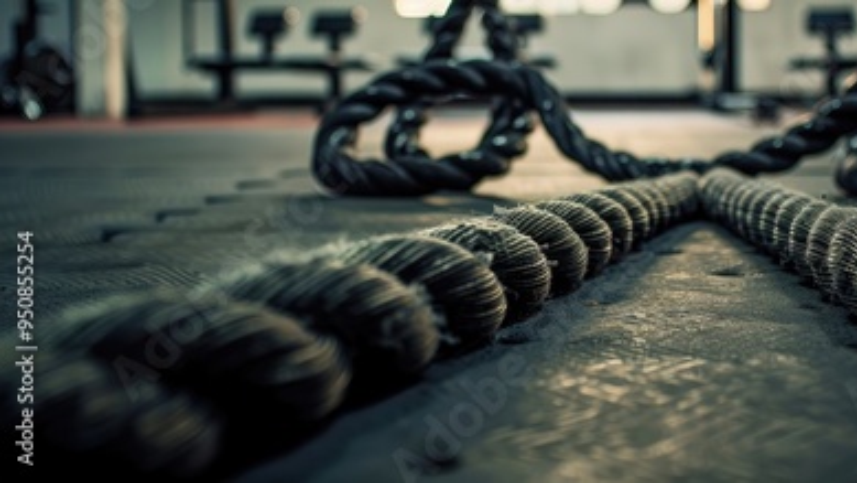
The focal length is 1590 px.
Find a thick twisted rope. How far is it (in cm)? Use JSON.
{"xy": [318, 327], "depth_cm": 83.2}
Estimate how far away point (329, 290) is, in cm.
83.9
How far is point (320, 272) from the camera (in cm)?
85.0
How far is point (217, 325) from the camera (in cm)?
77.4
